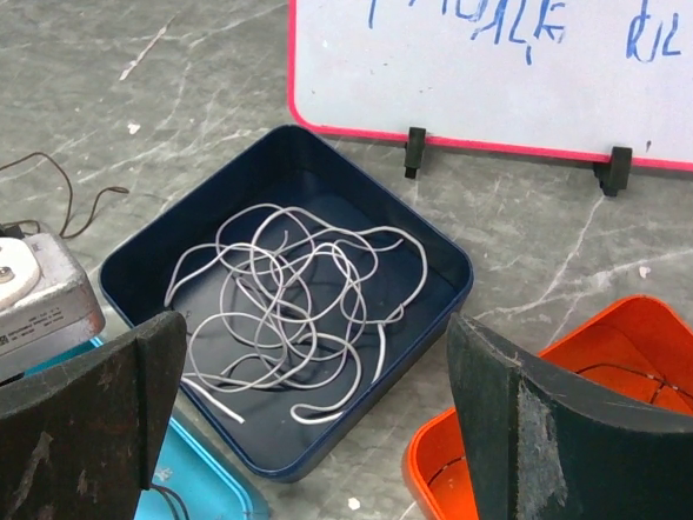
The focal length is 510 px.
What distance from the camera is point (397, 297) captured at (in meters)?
0.37

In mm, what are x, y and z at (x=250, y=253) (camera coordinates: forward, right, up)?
(368, -70, 5)

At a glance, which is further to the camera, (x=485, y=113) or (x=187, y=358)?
(x=485, y=113)

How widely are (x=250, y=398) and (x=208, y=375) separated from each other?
0.103 ft

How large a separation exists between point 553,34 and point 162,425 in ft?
1.19

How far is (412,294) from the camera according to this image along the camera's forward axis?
366 mm

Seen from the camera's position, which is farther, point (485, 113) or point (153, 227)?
point (485, 113)

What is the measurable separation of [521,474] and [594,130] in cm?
35.5

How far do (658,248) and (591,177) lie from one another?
0.248 feet

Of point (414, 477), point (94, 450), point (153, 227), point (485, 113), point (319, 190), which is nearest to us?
point (94, 450)

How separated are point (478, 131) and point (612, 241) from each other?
13.2 cm

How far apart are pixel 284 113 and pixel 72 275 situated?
32.9cm

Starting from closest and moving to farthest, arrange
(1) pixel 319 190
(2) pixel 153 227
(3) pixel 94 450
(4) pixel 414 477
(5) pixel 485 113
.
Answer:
(3) pixel 94 450, (4) pixel 414 477, (2) pixel 153 227, (5) pixel 485 113, (1) pixel 319 190

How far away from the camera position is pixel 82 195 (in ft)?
1.39

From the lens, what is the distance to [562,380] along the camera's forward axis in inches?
3.68

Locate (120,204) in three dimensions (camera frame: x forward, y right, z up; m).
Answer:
(0.420, -0.188, 0.047)

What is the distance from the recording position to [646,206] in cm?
40.6

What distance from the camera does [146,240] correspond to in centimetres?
34.6

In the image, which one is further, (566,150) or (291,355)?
(566,150)

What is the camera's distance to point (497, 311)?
14.54 inches

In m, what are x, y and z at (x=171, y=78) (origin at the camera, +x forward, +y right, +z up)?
(0.483, -0.168, 0.174)

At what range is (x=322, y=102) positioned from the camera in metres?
0.41

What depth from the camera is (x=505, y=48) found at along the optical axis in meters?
0.37
